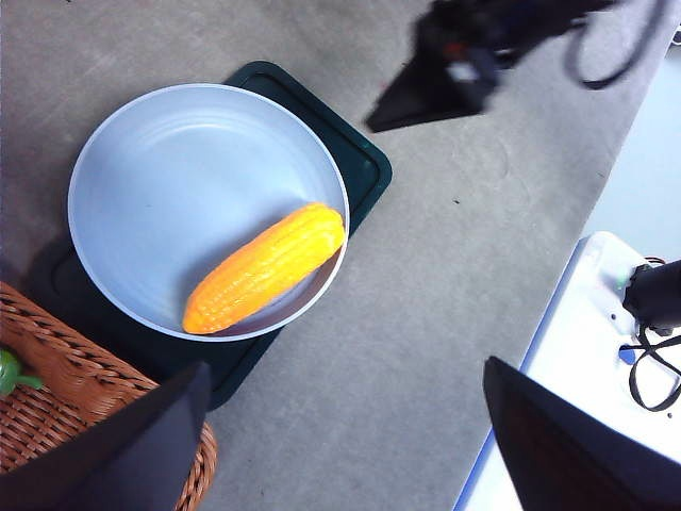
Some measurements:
<question>What is the Euclidean distance between the wicker basket located at <52, 373> and the corn located at <265, 267>?</question>
<answer>0.146 metres.</answer>
<question>Please work out how wide the corn located at <265, 267> is.</question>
<answer>0.044 metres.</answer>
<question>What is the maximum extent of the corn located at <265, 267>?</question>
<answer>0.142 metres.</answer>
